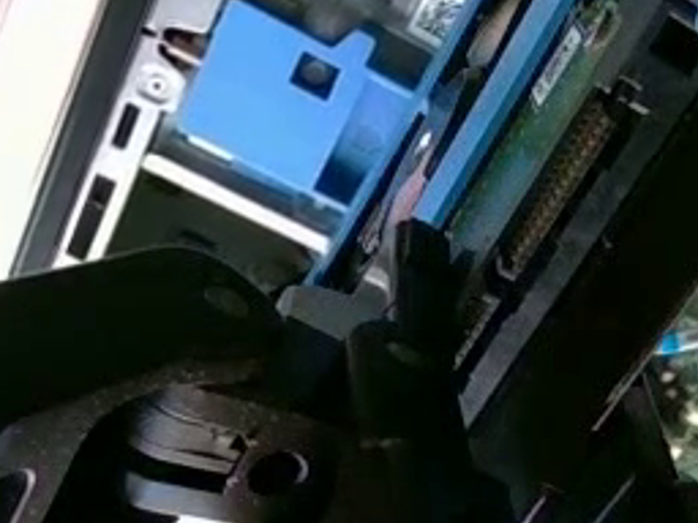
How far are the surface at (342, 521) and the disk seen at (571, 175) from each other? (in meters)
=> About 0.055 m.
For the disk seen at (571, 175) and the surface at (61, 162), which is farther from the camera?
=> The surface at (61, 162).
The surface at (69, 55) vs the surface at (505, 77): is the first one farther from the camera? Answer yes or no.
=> Yes.
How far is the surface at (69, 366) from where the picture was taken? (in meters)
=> About 0.093 m.
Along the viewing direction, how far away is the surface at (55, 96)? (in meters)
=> About 0.477 m.
